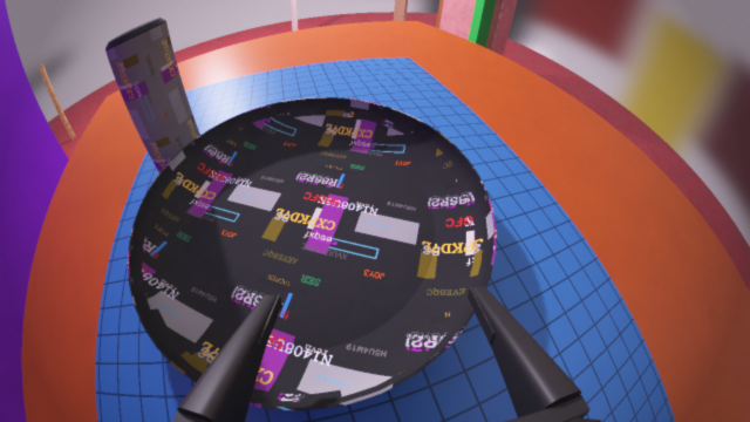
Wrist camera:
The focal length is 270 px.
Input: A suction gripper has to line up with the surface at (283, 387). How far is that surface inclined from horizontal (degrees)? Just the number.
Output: 35
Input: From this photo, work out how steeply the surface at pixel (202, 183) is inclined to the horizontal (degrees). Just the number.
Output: 22
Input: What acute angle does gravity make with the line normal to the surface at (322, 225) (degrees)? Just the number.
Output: 0
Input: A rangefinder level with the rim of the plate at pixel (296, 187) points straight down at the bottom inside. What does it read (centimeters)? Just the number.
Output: 3
